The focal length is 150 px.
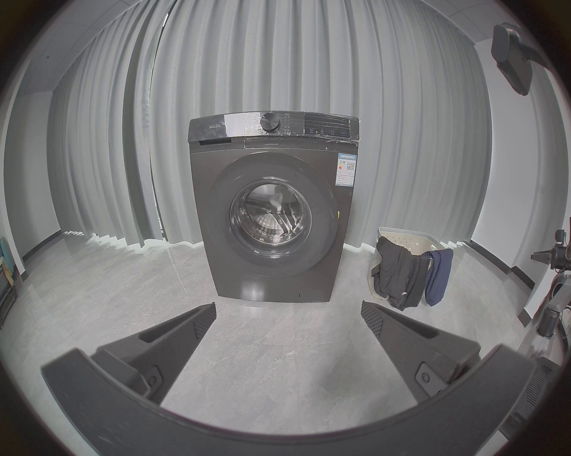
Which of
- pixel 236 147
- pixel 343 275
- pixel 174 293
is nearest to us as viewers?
pixel 236 147

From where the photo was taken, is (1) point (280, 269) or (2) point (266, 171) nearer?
(2) point (266, 171)

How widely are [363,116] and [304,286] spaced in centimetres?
117.9

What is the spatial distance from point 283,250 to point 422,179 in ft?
4.41

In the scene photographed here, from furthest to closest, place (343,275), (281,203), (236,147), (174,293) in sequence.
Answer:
1. (343,275)
2. (174,293)
3. (281,203)
4. (236,147)

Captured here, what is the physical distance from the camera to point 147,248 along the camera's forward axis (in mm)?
1122

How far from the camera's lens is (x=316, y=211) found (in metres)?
0.52

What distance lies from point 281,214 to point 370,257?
953 mm

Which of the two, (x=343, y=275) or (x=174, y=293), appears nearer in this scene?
(x=174, y=293)

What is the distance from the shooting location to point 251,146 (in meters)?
0.46

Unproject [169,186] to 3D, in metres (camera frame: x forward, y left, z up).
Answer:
(1.048, 0.934, 0.329)

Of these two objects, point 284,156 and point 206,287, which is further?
point 206,287

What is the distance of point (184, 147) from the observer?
948 mm

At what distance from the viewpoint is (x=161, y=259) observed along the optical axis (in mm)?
1023

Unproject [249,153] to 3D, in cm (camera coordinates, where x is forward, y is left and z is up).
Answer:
(47.0, 11.7, 24.1)

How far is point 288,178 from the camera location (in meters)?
0.49

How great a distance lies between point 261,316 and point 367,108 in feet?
4.77

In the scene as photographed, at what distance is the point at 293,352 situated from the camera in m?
0.52

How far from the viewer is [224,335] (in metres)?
0.57

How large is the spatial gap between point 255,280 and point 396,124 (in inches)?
54.34

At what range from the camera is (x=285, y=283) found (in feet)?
2.25

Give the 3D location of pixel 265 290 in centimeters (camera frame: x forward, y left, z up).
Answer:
(71.0, 9.2, -30.7)

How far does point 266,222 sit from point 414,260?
699mm
